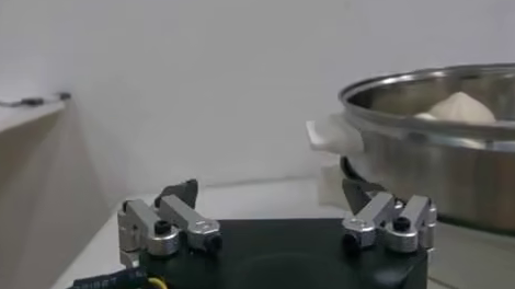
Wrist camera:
Query: How wide do my fingers need to spread to hold the white side handle?
[A] 77 mm
[B] 13 mm
[C] 23 mm
[D] 42 mm
Result: [D] 42 mm
Query: What's the camera depth reading for the white side handle?
[A] 795 mm
[B] 322 mm
[C] 506 mm
Result: [B] 322 mm
